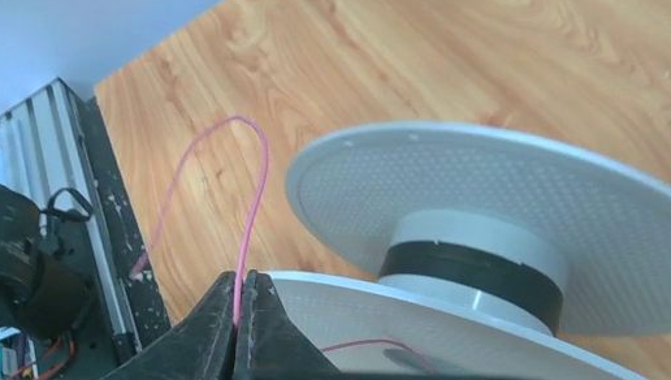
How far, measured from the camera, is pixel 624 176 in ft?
0.611

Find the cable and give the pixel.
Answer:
(263, 178)

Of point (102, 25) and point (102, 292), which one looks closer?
point (102, 292)

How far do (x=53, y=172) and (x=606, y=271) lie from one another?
1.667 feet

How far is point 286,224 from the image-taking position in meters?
0.436

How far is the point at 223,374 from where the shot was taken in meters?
0.079

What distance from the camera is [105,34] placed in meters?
0.616

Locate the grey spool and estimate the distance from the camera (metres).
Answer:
(494,260), 0.229 metres

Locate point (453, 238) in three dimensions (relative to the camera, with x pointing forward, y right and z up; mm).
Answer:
(237, 47, -20)

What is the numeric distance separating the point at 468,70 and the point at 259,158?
18.3 centimetres

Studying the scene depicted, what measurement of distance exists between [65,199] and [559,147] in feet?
1.533

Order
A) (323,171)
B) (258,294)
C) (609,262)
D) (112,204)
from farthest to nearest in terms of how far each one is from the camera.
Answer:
(112,204) > (323,171) > (609,262) > (258,294)

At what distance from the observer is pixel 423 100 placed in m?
0.461

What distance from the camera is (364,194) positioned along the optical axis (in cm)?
25.6

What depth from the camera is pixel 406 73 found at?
1.575ft

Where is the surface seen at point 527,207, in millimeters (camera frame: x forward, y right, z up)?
(218, 70, -7)

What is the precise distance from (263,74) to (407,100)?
0.479 feet

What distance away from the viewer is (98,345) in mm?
417

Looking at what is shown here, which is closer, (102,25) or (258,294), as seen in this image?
(258,294)
